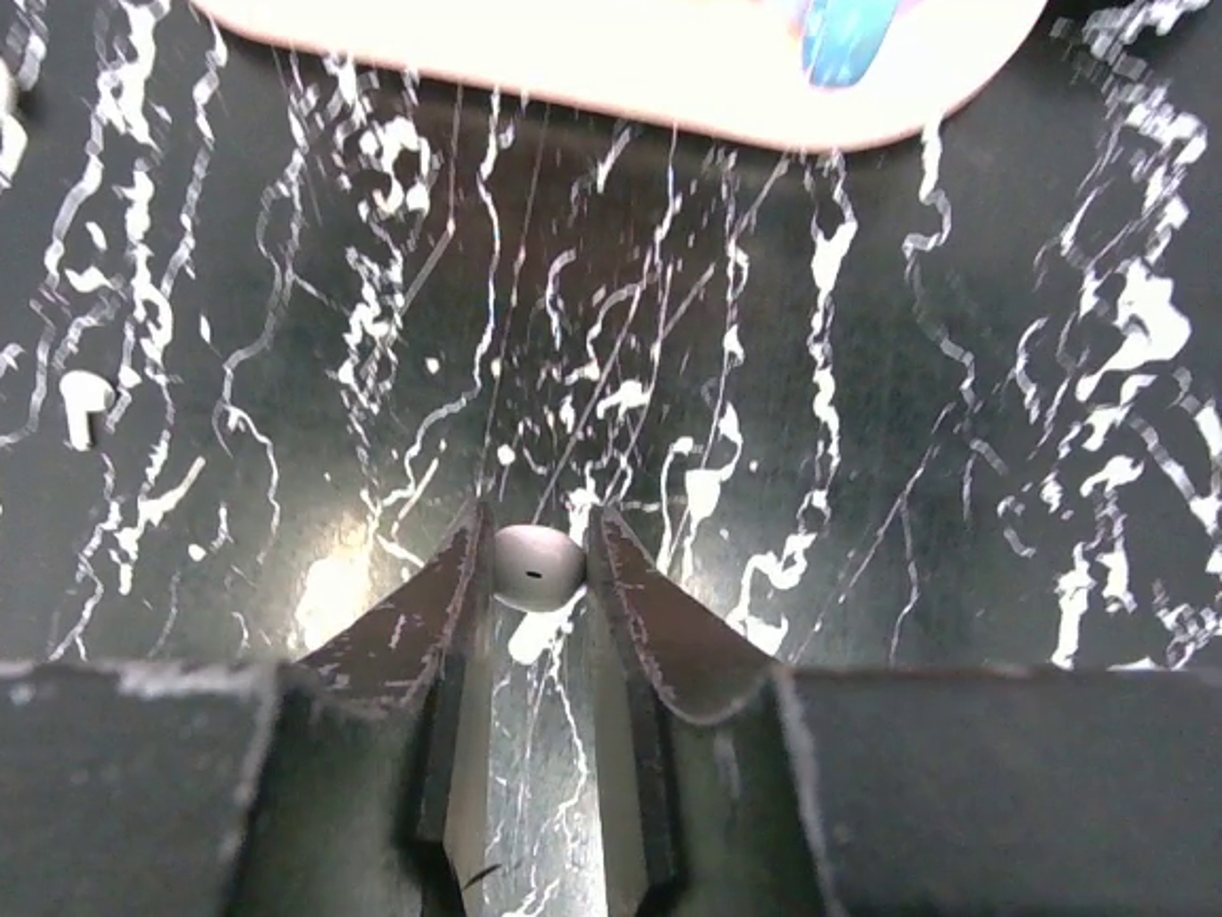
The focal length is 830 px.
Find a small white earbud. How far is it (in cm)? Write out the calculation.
Pixel: (85, 392)
Endpoints: (86, 371), (86, 447)
Apparent size = 447 - 371 = 76 px
Actual size ~ 3.3 cm
Depth = focal length * actual size / apparent size = 830 * 3.3 / 76 = 36.0 cm
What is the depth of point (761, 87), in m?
0.32
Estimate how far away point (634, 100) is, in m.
0.33
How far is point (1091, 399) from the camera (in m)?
0.32
